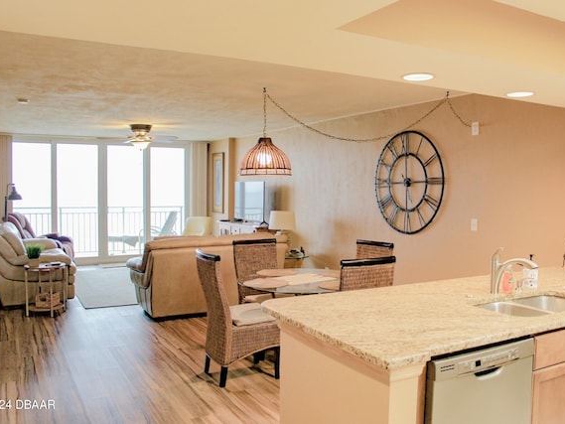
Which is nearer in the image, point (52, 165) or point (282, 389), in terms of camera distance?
point (282, 389)

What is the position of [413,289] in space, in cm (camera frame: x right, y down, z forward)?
(72, 43, 273)

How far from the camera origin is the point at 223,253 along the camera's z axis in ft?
18.0

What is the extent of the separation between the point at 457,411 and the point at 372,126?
15.2 feet

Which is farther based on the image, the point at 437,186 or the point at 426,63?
the point at 437,186

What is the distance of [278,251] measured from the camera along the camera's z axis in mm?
5869

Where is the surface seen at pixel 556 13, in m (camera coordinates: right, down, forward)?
(1.29, -0.94, 2.32)

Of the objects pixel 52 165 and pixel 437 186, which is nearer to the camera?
pixel 437 186

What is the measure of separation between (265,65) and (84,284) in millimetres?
5119

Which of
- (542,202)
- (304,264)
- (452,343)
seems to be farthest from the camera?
(304,264)

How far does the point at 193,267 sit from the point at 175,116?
230 centimetres

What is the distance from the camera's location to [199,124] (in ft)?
25.0

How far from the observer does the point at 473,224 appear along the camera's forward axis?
4.73m

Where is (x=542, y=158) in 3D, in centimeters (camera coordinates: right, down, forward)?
(216, -44, 408)

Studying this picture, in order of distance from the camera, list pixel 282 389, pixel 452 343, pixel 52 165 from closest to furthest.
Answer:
pixel 452 343
pixel 282 389
pixel 52 165

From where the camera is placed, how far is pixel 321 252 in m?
7.07

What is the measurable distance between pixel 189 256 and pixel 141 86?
1853mm

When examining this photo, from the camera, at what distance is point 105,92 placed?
16.5ft

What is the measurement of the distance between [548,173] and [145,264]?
4.03m

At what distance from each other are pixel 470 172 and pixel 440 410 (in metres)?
3.45

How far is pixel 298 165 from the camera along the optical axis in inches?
299

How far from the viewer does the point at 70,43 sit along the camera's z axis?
3331mm

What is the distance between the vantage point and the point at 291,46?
2181 millimetres
